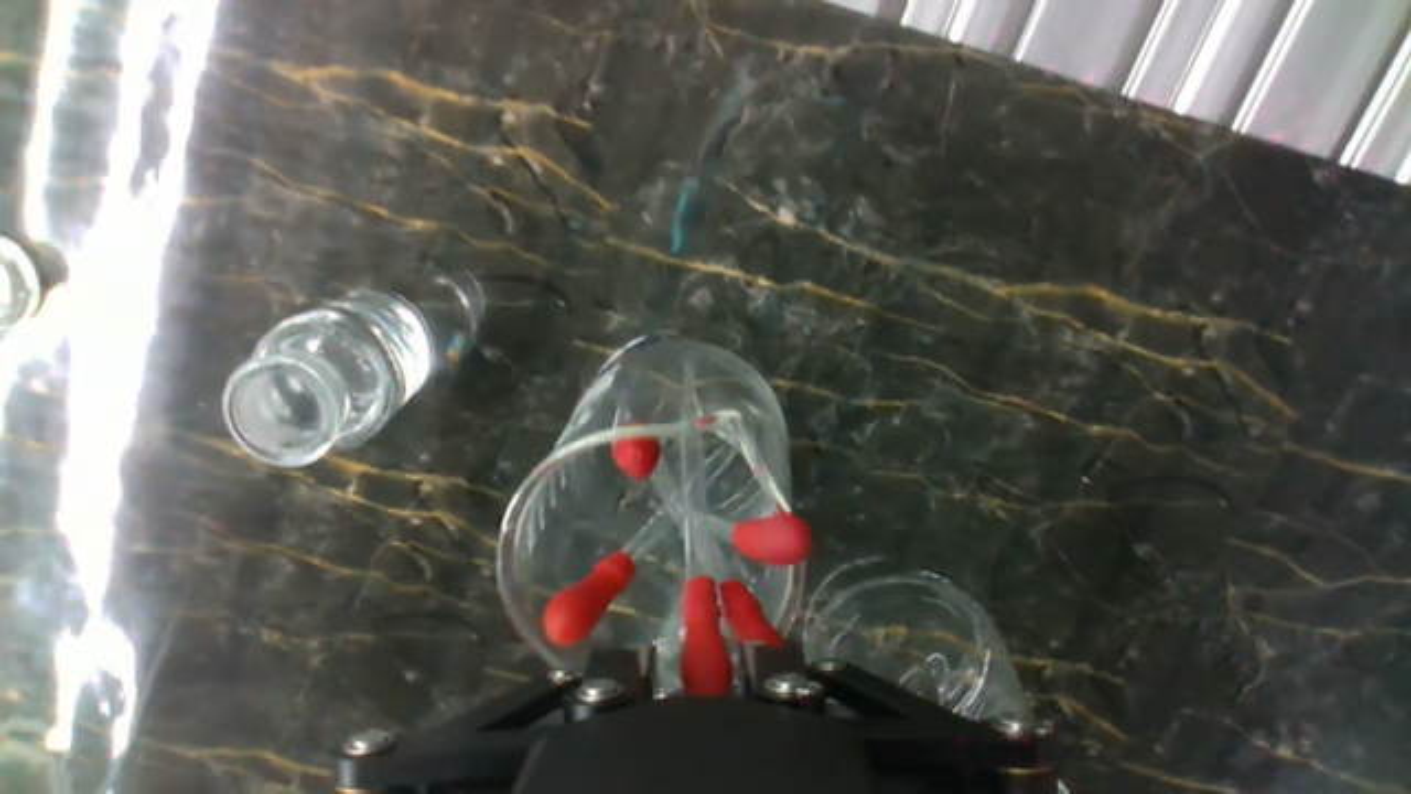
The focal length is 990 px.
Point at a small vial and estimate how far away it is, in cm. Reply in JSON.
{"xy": [345, 360], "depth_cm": 31.1}
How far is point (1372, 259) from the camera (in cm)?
34.1
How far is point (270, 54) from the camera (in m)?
0.341
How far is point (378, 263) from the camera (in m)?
0.361
